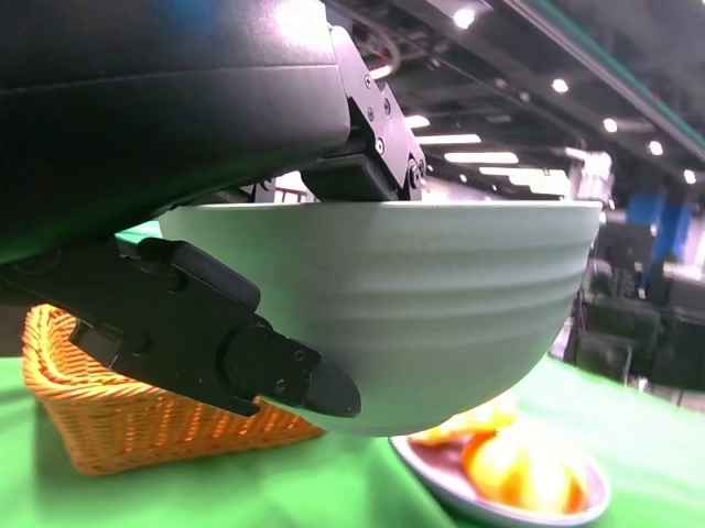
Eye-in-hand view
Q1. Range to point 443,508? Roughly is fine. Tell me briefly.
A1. Roughly 338 millimeters from the viewpoint.

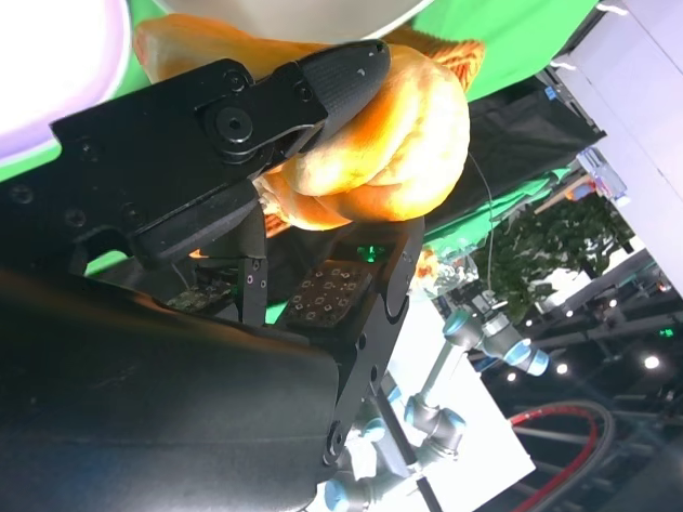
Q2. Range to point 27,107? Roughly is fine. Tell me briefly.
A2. Roughly 255 millimeters from the viewpoint.

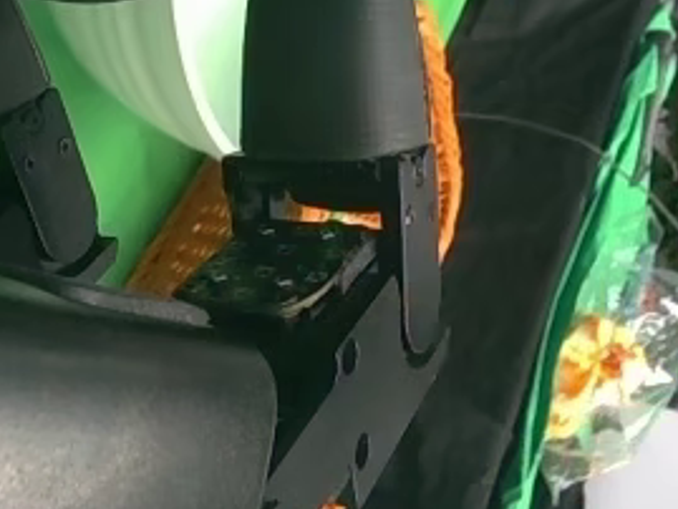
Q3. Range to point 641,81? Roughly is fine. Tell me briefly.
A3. Roughly 1234 millimeters from the viewpoint.

